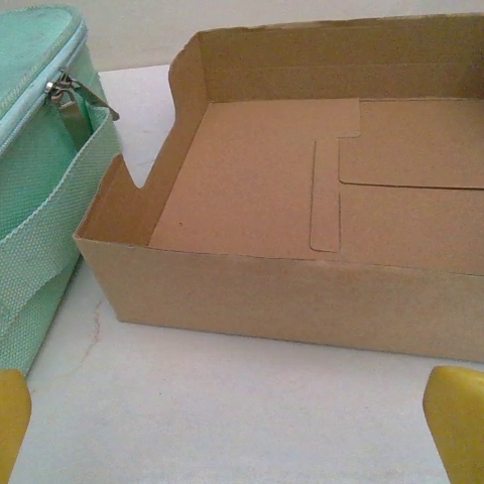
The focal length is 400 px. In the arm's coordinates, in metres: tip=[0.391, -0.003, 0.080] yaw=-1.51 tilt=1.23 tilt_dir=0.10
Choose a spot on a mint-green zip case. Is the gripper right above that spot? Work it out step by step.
Mint-green zip case: pixel (6, 135)
Where the gripper would land: (244, 471)
Gap right in the image ≈ -0.085 m
Gap up in the image ≈ 0.099 m
Image right, in the arm's axes = (cos(yaw), sin(yaw)) = (cos(-1.51), sin(-1.51)) = (0.061, -0.998)
Image up, in the arm's axes = (-sin(yaw), cos(yaw)) = (0.998, 0.061)
Move = gap right * image right + gap up * image up = -0.085 * (0.061, -0.998) + 0.099 * (0.998, 0.061) = (0.094, 0.091) m
Target = tip + move = (0.391, -0.003) + (0.094, 0.091) = (0.485, 0.088) m
Distance to move = sqrt(0.094^2 + 0.091^2) = 0.131 m
Lined up (within 0.02 m)? 0.131 >= 0.02, so no
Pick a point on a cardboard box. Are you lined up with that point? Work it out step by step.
Cardboard box: pixel (340, 194)
Where the gripper would land: (244, 471)
Gap right in the image ≈ 0.062 m
Gap up in the image ≈ 0.140 m
Image right, in the arm's axes = (cos(yaw), sin(yaw)) = (cos(-1.51), sin(-1.51)) = (0.061, -0.998)
Image up, in the arm's axes = (-sin(yaw), cos(yaw)) = (0.998, 0.061)
Move = gap right * image right + gap up * image up = 0.062 * (0.061, -0.998) + 0.140 * (0.998, 0.061) = (0.144, -0.053) m
Target = tip + move = (0.391, -0.003) + (0.144, -0.053) = (0.535, -0.056) m
Distance to move = sqrt(0.144^2 + (-0.053)^2) = 0.153 m
Lined up (within 0.02 m)? 0.153 >= 0.02, so no
